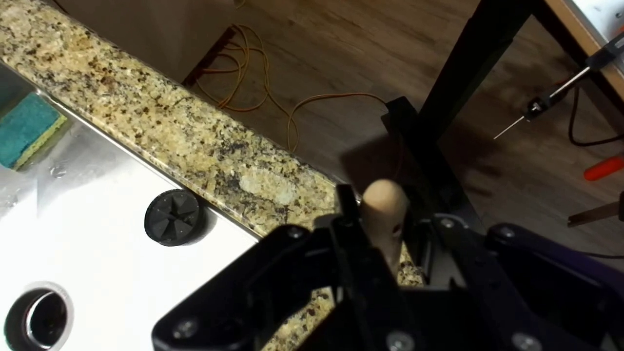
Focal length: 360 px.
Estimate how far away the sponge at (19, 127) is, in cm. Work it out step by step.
Actual span ≈ 7.6 cm
Edge pixels: (6, 114), (40, 148)
Apparent span = sqrt((40 - 6)^2 + (148 - 114)^2) = 48 px
Depth = focal length * actual span / apparent span = 360 * 7.6 / 48 = 57.0 cm
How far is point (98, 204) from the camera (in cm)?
55.7
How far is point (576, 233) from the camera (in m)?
1.190
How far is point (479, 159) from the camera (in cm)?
127.1
